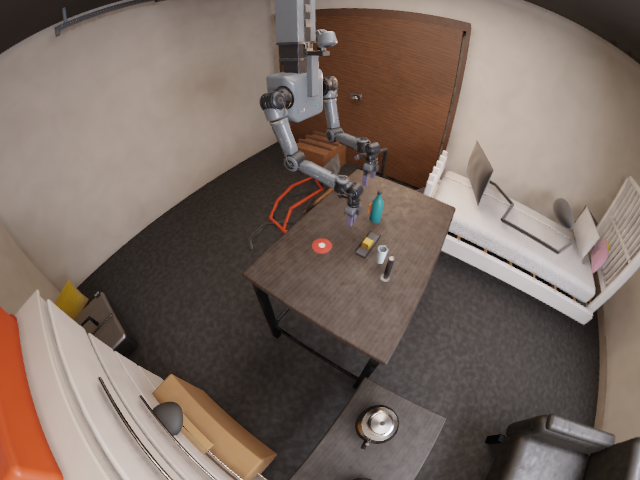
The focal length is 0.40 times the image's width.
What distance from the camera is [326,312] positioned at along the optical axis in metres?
1.067

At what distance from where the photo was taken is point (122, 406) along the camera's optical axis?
0.622 metres

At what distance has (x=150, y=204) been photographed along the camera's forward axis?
2.604 m

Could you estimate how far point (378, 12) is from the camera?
187.1cm

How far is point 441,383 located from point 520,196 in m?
2.302

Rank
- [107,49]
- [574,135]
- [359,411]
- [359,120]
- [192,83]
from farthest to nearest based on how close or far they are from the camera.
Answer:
[359,120] → [192,83] → [574,135] → [107,49] → [359,411]

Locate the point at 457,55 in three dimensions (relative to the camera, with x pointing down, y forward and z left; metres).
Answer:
(-1.811, 1.772, -1.350)

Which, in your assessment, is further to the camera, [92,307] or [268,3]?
[268,3]

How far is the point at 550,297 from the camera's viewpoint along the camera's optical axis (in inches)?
63.10

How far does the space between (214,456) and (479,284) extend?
2.466 metres

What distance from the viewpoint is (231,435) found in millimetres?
935

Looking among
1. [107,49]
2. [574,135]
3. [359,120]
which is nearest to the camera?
[107,49]

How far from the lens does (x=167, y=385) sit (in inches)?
42.15

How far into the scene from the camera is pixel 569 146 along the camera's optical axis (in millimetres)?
1598

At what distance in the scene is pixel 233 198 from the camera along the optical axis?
2.988 metres

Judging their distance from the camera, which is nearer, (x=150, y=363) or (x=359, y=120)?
(x=150, y=363)

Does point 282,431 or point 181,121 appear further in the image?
point 181,121

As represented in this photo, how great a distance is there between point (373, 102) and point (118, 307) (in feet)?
11.689

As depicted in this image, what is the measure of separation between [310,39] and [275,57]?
8.785 ft

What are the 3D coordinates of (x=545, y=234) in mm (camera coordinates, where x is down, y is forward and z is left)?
(-53, 1779, -2185)

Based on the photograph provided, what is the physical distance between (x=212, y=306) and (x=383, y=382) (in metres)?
1.481

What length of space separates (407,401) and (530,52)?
303.9 centimetres

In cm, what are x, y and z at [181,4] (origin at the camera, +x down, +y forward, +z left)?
(-254.6, 159.7, 149.7)
